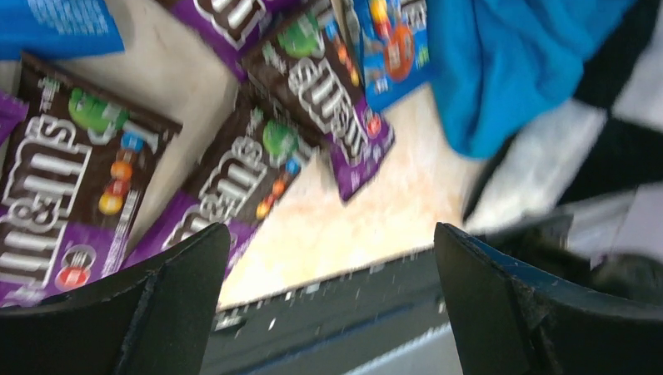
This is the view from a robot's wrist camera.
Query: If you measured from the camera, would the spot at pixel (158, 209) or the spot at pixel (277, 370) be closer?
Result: the spot at pixel (158, 209)
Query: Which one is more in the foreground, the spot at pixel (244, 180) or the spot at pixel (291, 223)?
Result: the spot at pixel (244, 180)
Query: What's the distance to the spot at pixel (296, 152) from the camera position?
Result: 203 mm
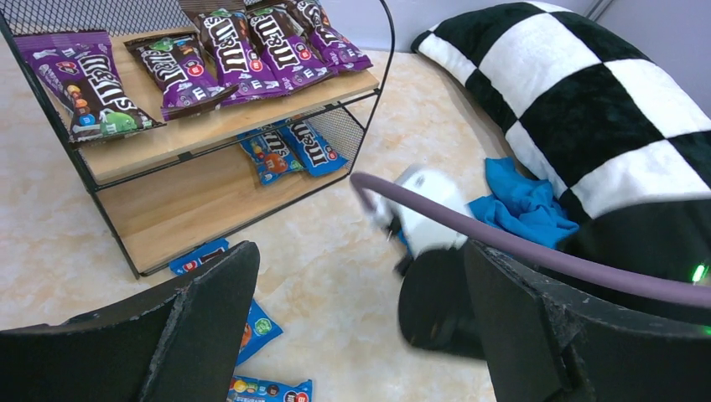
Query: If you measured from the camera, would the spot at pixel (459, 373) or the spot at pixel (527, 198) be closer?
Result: the spot at pixel (459, 373)
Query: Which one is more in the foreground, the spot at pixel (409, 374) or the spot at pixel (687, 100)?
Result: the spot at pixel (409, 374)
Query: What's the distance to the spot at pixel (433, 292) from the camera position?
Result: 192 mm
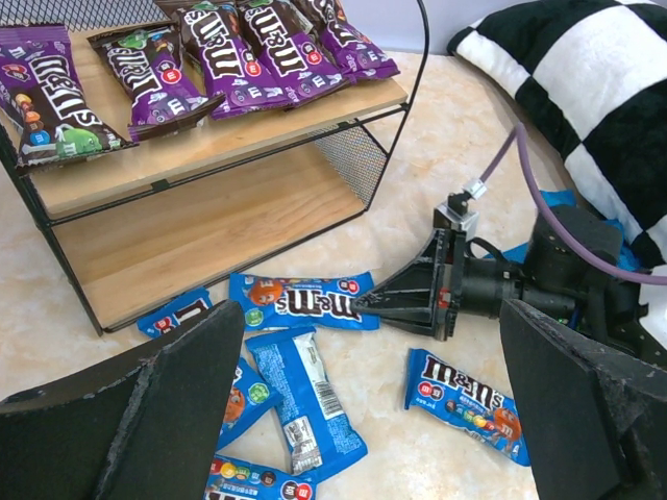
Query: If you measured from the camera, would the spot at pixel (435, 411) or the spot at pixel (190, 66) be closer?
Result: the spot at pixel (190, 66)
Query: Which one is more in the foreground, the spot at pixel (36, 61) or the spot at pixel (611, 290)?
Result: the spot at pixel (36, 61)
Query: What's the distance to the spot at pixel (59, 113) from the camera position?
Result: 267 mm
